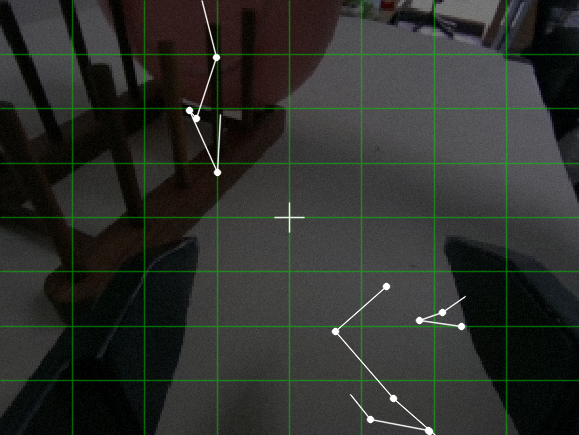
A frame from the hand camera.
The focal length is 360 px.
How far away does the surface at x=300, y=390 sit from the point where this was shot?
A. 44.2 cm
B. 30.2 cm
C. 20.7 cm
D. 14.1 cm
D
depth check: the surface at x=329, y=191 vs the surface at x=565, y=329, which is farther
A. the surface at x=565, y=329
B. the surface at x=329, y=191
B
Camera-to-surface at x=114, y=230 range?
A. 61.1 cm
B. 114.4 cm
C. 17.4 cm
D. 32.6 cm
C
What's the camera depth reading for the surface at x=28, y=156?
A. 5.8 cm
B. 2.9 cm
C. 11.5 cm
C
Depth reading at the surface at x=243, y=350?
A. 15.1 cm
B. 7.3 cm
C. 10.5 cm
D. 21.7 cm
A
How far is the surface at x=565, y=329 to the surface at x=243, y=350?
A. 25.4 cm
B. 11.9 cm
B
